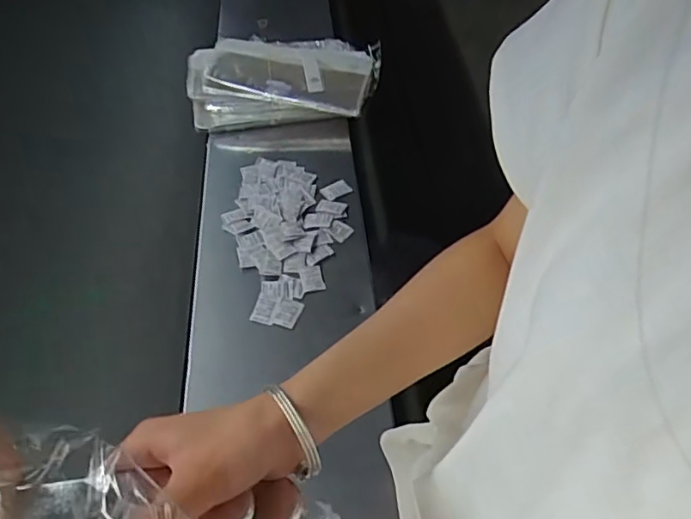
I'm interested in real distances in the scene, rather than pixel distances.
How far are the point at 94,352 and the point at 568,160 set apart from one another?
1078 millimetres

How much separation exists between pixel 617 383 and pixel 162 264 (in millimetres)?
1038

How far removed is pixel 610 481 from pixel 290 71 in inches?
33.90

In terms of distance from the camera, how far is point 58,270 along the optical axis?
1.07 metres

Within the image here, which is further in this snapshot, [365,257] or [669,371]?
[365,257]

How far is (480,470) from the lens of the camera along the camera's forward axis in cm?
31.7

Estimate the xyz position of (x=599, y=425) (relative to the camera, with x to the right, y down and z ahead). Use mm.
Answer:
(103, 68, 235)

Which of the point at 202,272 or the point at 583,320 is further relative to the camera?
the point at 202,272

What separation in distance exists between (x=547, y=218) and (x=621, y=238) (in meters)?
0.05

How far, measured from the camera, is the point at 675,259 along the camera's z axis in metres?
0.20

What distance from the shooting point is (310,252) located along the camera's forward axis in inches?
31.50

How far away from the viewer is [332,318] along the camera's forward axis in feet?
2.41

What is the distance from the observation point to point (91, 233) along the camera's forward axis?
104.9cm

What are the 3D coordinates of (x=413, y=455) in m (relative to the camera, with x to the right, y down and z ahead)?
(0.060, 0.172, 0.506)

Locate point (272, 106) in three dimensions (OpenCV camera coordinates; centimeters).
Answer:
(-12.3, -25.6, 97.0)

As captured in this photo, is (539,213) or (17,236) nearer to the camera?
(539,213)

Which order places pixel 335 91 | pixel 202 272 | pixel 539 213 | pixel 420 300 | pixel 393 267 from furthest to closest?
pixel 393 267 → pixel 335 91 → pixel 202 272 → pixel 420 300 → pixel 539 213

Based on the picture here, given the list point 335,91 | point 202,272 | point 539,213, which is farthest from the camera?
point 335,91

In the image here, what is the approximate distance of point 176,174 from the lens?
104.1cm

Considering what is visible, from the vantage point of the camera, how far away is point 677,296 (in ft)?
0.67

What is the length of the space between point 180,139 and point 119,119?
11.5 centimetres

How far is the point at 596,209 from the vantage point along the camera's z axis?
0.786 ft

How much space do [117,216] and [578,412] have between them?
0.97m
